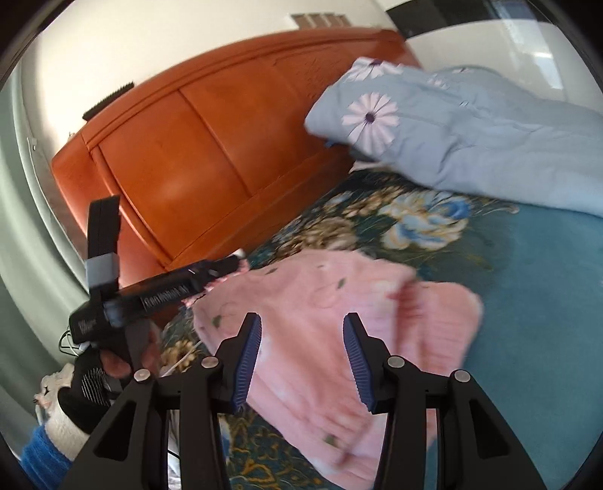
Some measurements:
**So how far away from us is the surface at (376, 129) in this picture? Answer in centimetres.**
Roughly 42.1cm.

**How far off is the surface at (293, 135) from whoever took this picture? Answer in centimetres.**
Roughly 58.7cm.

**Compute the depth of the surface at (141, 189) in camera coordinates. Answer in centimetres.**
Roughly 43.1cm.

